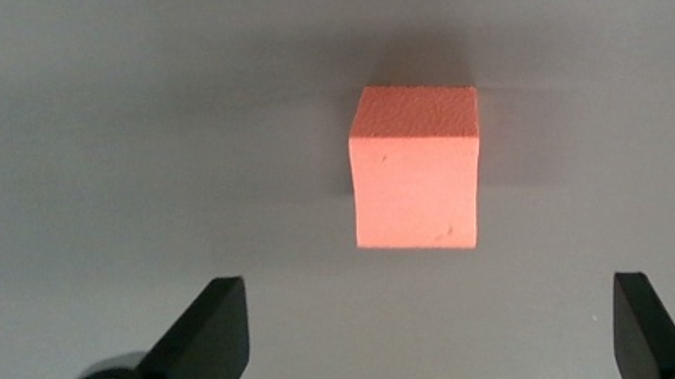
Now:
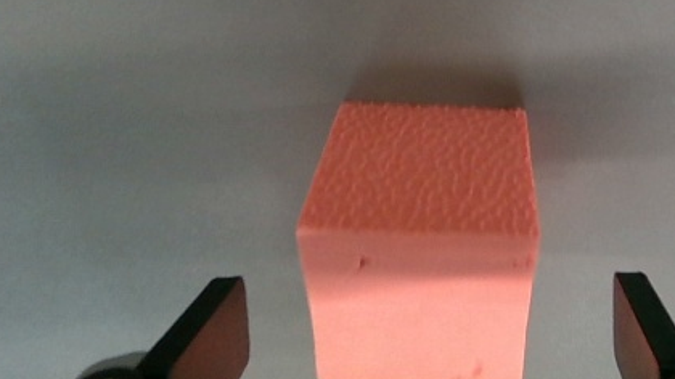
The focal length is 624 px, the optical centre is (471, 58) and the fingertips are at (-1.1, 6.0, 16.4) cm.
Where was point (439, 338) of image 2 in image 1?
[427, 205]
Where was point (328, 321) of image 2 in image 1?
[365, 197]
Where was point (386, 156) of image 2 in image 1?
[394, 109]
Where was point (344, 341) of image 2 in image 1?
[373, 211]
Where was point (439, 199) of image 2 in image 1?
[425, 125]
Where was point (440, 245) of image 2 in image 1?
[426, 145]
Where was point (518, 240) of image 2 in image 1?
[467, 140]
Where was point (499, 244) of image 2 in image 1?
[457, 144]
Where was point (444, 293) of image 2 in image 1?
[429, 174]
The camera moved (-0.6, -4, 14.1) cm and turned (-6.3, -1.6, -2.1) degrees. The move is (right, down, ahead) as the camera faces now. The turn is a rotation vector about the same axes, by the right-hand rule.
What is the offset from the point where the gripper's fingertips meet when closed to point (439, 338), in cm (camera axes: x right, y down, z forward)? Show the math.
Match in image 1: (427, 205)
Lens distortion: small
With the camera's turn undone = (427, 205) rotated by (6.3, 1.6, 2.1) degrees = (441, 133)
Parallax in y = 133 - 338 = -205 px
Pixels from centre = 133 - 58 = 75 px
Depth = (focal length * move down - pixels from centre * move ahead) / parallax = (624 * (-4) - 75 * 14.1) / (-205) = (-2496 - 1057.5) / (-205) = -3553.5 / (-205) = 17.3 cm
Right of the camera = (x - centre x) * depth / focal length = (439 - 471) * 17.3 / 624 = -0.9 cm
Down from the camera = (y - centre y) * depth / focal length = (338 - 58) * 17.3 / 624 = 7.8 cm
Offset = (right, down, depth) - fingertips = (-0.9, 7.8, 17.3) - (-1.1, 6.0, 16.4) = (0.2, 1.8, 0.9) cm
Would the fingertips close on that exact spot? no
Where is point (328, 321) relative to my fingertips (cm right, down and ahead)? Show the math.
Match in image 1: (365, 197)
Lens distortion: small
With the camera's turn undone = (365, 197) rotated by (6.3, 1.6, 2.1) degrees = (381, 122)
Parallax in y = 122 - 321 = -199 px
Pixels from centre = 122 - 58 = 64 px
Depth = (focal length * move down - pixels from centre * move ahead) / parallax = (624 * (-4) - 64 * 14.1) / (-199) = (-2496 - 902.4) / (-199) = -3398.4 / (-199) = 17.1 cm
Right of the camera = (x - centre x) * depth / focal length = (328 - 471) * 17.1 / 624 = -3.9 cm
Down from the camera = (y - centre y) * depth / focal length = (321 - 58) * 17.1 / 624 = 7.2 cm
Offset = (right, down, depth) - fingertips = (-3.9, 7.2, 17.1) - (-1.1, 6.0, 16.4) = (-2.8, 1.2, 0.7) cm
Would the fingertips close on that exact spot? maybe
